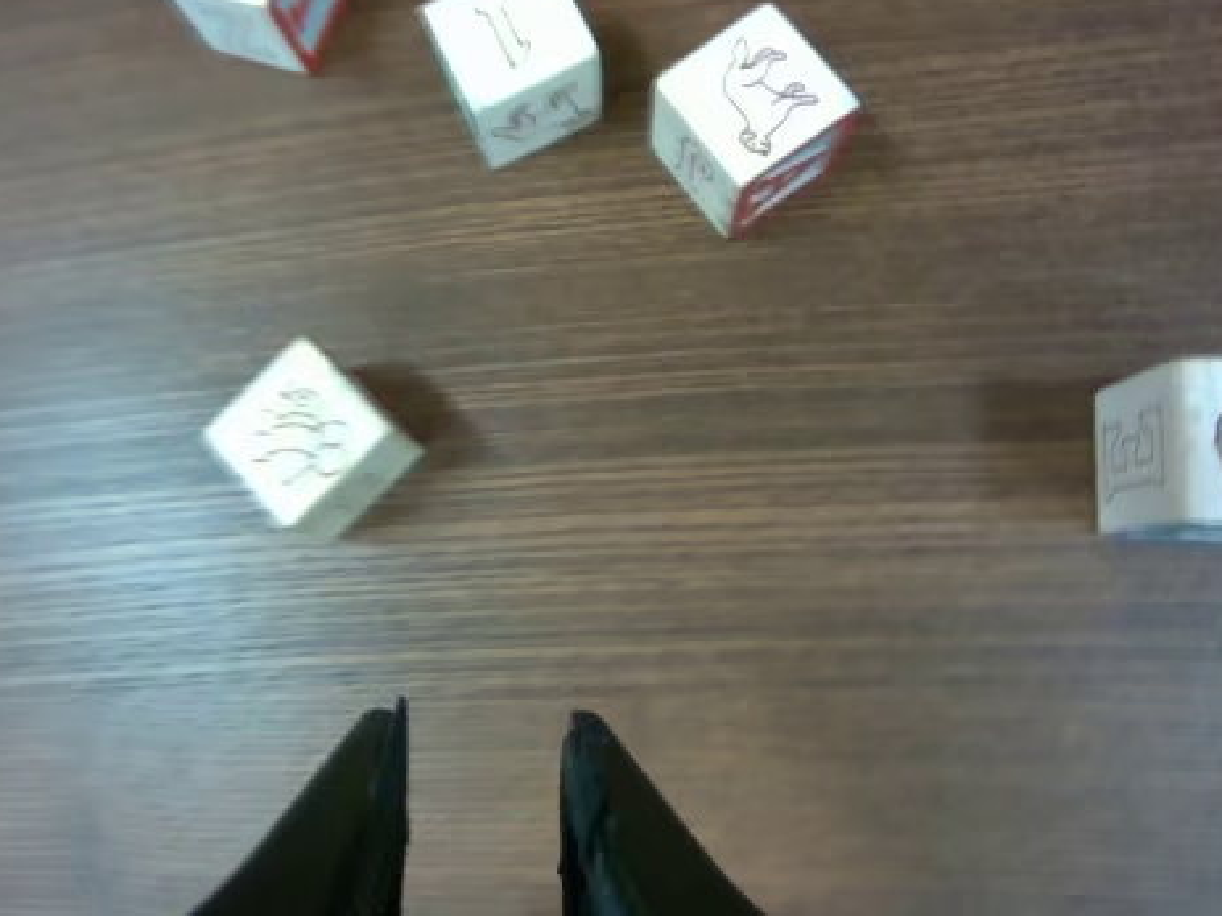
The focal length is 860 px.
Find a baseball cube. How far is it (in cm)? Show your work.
Pixel: (508, 27)
Edges: (452, 90), (585, 27)
Size in the image = sqrt((585 - 452)**2 + (90 - 27)**2) = 147 px
Real size ~ 3.3 cm
Depth = focal length * real size / size in the image = 860 * 3.3 / 147 = 19.3 cm
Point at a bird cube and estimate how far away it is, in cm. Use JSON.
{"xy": [753, 106], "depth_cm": 18.0}
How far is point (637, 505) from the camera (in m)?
0.199
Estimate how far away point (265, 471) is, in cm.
18.3
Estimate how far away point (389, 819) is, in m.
0.084
